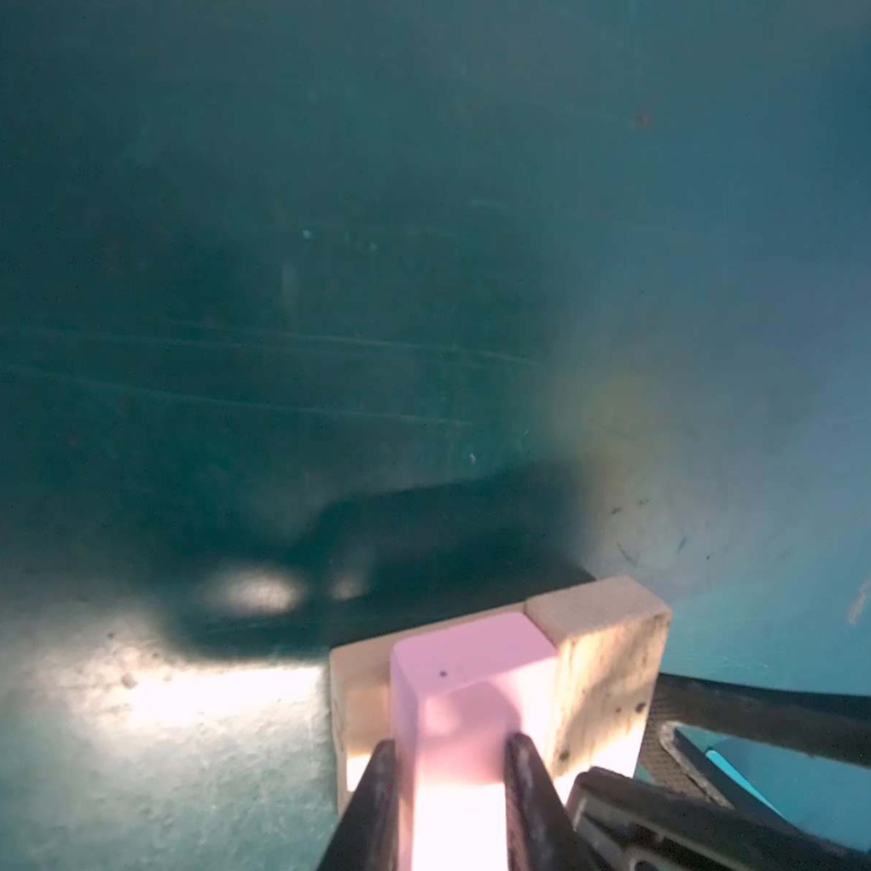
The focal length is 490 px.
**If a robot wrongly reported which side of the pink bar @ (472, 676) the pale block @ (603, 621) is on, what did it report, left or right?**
Left.

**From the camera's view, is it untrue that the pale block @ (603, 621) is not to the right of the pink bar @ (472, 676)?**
Yes.

